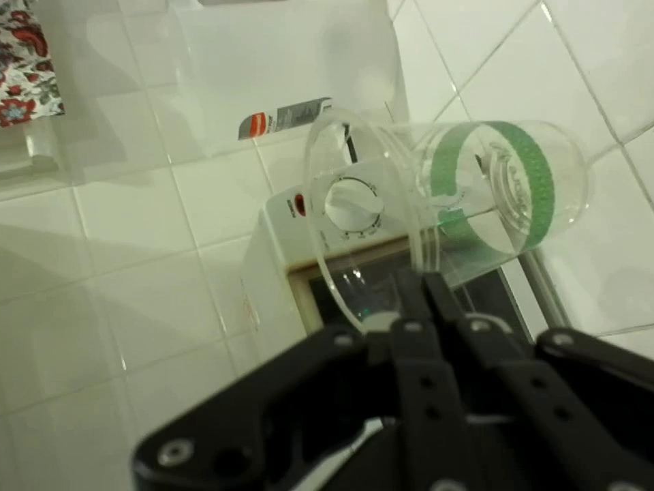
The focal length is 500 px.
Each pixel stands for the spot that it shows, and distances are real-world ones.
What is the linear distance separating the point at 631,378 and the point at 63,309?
549 millimetres

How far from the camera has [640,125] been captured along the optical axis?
0.303m

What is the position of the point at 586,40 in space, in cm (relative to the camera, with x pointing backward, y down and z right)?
(-32.0, -13.1, 16.7)

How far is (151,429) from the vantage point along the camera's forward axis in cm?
51.4

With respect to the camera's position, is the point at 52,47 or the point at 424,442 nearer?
the point at 424,442

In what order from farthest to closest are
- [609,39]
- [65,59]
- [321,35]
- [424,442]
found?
[65,59] > [321,35] > [609,39] > [424,442]

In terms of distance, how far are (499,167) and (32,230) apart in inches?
20.77

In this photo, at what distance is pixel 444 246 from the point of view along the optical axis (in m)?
0.187

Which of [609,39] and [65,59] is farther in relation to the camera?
[65,59]

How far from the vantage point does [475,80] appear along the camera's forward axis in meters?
0.420

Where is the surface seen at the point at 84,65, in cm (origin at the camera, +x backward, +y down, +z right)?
(-63.0, -22.6, -30.4)

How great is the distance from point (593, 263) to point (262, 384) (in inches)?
12.95

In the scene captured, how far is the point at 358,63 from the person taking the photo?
1.656ft

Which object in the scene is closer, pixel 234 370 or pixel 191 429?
pixel 191 429

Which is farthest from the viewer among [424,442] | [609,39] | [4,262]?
[4,262]

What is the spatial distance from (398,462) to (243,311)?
50.7cm

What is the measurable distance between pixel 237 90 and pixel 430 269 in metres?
0.327

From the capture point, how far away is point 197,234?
1.949ft

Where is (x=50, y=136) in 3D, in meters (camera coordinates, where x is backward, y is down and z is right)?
(-0.565, -0.122, -0.310)

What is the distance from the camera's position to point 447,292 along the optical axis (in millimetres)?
151

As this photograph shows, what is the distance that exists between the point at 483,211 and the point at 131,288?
0.459 m

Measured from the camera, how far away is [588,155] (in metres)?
0.341

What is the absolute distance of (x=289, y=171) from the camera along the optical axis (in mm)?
653
